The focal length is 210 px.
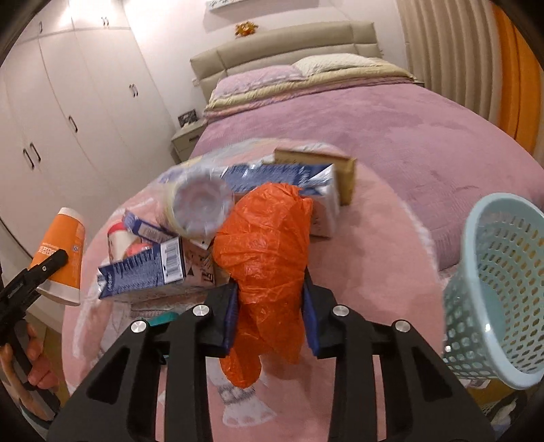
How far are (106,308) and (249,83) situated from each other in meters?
1.57

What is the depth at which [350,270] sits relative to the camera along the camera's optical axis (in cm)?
15.9

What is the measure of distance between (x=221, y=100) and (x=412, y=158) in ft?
4.28

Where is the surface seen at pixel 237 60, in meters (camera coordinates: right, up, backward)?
(-0.319, 1.491, -1.503)

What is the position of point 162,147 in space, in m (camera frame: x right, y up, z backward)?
(-1.063, 0.720, -1.759)

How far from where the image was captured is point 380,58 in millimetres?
1442

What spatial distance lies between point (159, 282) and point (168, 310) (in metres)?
0.05

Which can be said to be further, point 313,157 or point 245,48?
point 245,48

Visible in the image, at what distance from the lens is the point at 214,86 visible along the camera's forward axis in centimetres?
161.6

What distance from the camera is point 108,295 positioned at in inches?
6.14

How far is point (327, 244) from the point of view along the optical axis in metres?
0.18

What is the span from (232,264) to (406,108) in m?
1.14

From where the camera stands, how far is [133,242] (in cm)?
20.6

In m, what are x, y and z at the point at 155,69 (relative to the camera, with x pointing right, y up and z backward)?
(-1.250, 1.630, -1.551)

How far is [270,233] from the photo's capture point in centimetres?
10.1

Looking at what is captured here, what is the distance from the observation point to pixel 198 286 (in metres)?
0.16

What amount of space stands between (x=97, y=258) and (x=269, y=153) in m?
0.37

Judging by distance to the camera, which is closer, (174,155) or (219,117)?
(219,117)

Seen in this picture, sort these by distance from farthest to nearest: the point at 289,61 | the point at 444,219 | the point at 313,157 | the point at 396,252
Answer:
the point at 289,61
the point at 444,219
the point at 313,157
the point at 396,252

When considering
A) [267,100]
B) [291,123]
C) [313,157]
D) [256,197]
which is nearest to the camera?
[256,197]

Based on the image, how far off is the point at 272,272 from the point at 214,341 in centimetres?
4.2

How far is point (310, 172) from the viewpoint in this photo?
16.0 cm

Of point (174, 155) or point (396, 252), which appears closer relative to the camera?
point (396, 252)
